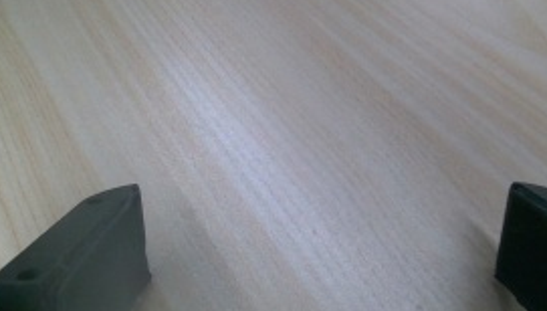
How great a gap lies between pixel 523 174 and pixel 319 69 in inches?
2.54

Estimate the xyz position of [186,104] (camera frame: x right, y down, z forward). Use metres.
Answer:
(-0.025, -0.015, 0.129)

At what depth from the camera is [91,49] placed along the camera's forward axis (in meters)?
0.14

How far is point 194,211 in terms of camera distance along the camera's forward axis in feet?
0.37

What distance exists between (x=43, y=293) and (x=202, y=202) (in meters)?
0.06

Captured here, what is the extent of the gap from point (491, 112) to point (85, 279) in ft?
0.37

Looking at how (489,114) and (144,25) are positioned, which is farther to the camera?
(144,25)

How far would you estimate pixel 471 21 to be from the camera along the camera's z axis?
14.4cm

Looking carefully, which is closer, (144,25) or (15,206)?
(15,206)

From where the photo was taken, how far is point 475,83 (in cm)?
13.1

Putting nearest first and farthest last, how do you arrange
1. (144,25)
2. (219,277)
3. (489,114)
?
(219,277)
(489,114)
(144,25)

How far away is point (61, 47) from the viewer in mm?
142

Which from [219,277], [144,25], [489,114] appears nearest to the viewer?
[219,277]

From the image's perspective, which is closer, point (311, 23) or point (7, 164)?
point (7, 164)

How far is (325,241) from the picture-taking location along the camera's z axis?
0.11 meters

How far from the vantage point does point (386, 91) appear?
0.13 meters

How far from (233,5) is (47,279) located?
0.375 feet

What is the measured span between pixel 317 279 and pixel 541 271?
0.153 feet

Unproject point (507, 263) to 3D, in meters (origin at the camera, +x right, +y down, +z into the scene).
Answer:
(0.048, 0.022, 0.088)

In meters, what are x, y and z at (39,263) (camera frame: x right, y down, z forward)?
(-0.033, 0.015, 0.062)

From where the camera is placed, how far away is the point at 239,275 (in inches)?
4.06

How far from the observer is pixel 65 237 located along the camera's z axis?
0.07 m
